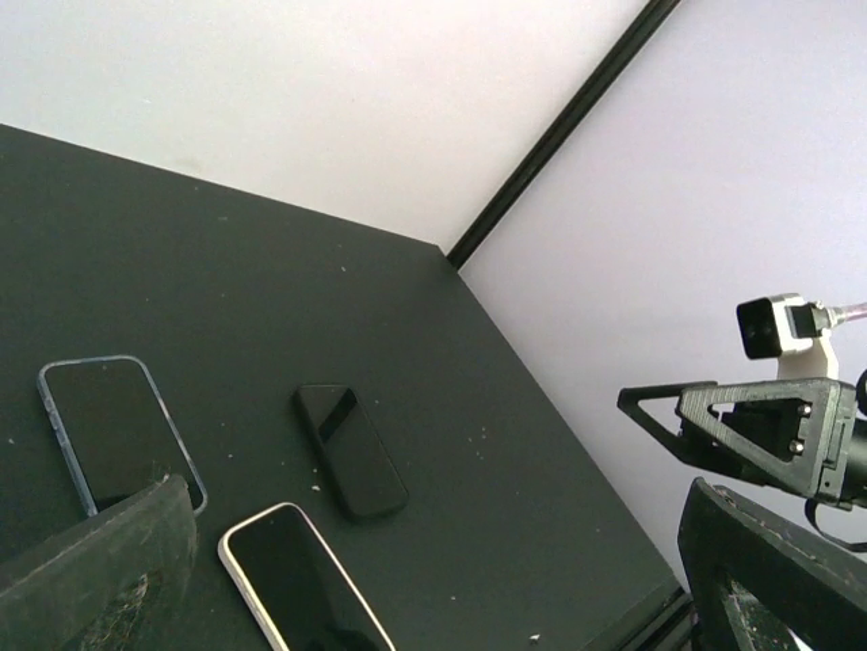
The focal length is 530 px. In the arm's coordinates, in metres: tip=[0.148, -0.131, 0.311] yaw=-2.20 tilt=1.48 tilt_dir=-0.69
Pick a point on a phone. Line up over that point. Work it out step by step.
Phone: pixel (118, 440)
Spot straight below the gripper: below the image
Gap right in the image ≈ -0.079 m
Gap up in the image ≈ 0.215 m
Image right, in the arm's axes = (cos(yaw), sin(yaw)) = (cos(-2.20), sin(-2.20)) = (-0.589, -0.808)
Image up, in the arm's axes = (-sin(yaw), cos(yaw)) = (0.808, -0.589)
Move = gap right × image right + gap up × image up = -0.079 × (-0.589, -0.808) + 0.215 × (0.808, -0.589) = (0.220, -0.063) m
Goal = tip + move = (0.148, -0.131) + (0.220, -0.063) = (0.368, -0.194) m
Distance to move = √(0.220² + (-0.063)²) = 0.229 m
Lined up before the move (within 0.02 m)? 0.229 ≥ 0.02, so no
